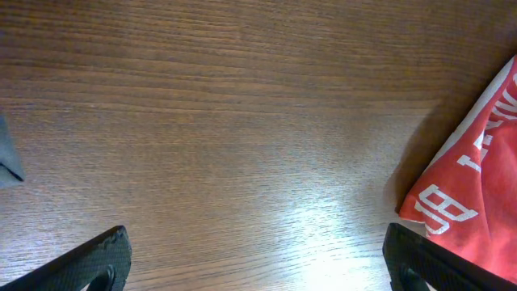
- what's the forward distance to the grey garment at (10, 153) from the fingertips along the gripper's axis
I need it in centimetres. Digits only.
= 3.2
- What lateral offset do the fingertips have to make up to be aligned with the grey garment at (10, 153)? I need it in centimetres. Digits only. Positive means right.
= -11.1
